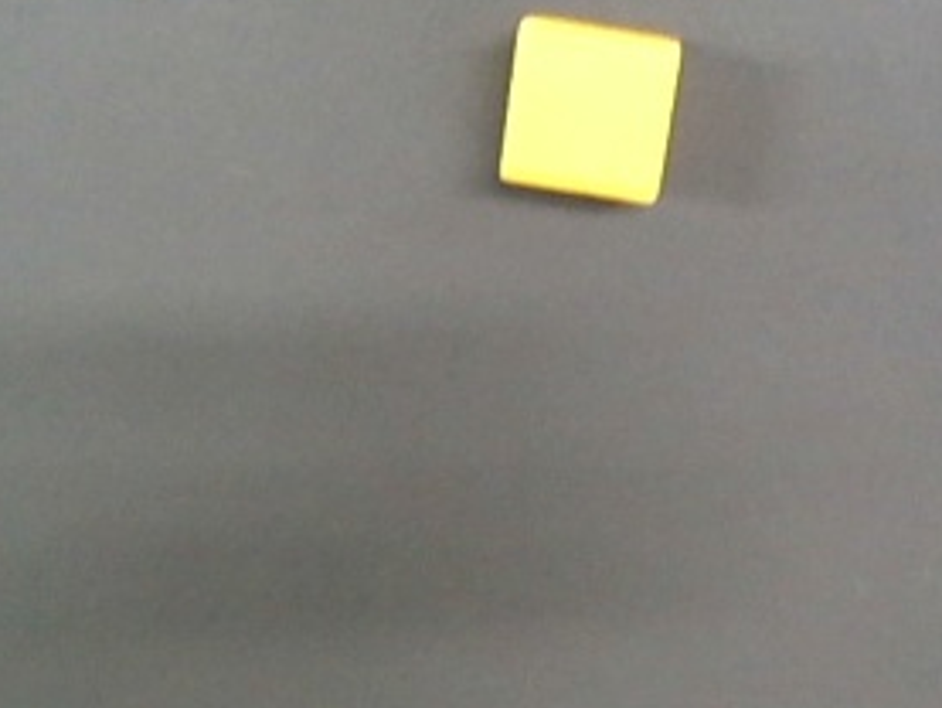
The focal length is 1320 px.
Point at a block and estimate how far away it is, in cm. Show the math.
Position in the image: (586, 131)
Endpoints: (576, 195), (603, 24)
Apparent size = sqrt((603 - 576)**2 + (195 - 24)**2) = 173 px
Real size ~ 5.3 cm
Depth = focal length * real size / apparent size = 1320 * 5.3 / 173 = 40.4 cm
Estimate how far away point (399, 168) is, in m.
0.464
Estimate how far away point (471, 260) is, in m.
0.473
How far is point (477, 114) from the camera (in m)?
0.458
